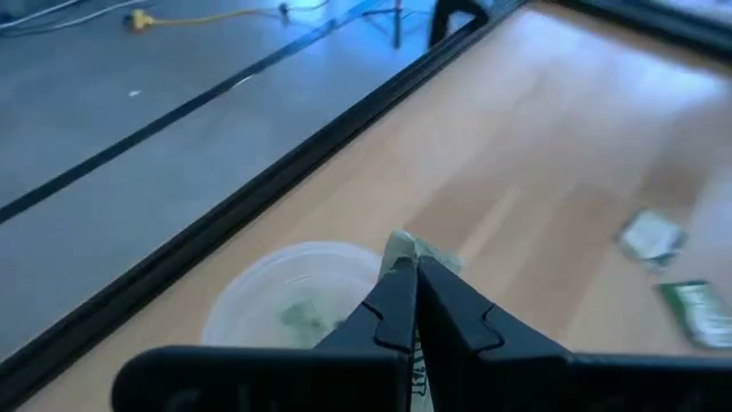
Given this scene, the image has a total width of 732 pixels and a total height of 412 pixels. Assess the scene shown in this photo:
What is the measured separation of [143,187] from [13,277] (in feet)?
1.529

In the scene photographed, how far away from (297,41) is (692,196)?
6.823 feet

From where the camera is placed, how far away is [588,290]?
282 mm

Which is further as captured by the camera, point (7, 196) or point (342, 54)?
point (342, 54)

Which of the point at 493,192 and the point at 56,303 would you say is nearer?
the point at 493,192

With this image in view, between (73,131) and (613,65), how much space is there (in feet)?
6.347

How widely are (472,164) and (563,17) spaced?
0.347 metres

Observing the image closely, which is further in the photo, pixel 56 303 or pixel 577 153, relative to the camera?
pixel 56 303

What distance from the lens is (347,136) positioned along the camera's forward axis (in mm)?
361

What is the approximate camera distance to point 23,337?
1.041 metres

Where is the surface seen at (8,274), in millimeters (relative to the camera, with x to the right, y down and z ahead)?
(-1140, 202, 1159)

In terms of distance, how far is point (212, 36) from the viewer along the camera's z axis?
206.1 cm

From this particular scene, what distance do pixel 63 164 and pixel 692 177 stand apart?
188.7 centimetres

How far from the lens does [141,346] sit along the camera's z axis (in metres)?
0.246

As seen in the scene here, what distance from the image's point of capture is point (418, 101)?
1.337 ft

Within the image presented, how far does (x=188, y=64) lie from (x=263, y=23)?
54.4cm

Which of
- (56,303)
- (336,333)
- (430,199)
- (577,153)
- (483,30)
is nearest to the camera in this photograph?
(336,333)

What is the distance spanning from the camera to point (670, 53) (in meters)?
0.487

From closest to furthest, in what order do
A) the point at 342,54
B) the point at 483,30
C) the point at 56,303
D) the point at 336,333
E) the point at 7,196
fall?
the point at 336,333, the point at 483,30, the point at 56,303, the point at 7,196, the point at 342,54

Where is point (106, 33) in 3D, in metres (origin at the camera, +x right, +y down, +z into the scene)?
(-1.458, -0.979, 2.035)

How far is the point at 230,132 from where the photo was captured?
160.1 centimetres

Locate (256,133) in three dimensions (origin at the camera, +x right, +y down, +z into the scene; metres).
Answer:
(-0.488, -0.333, 1.603)

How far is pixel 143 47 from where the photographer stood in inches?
77.48
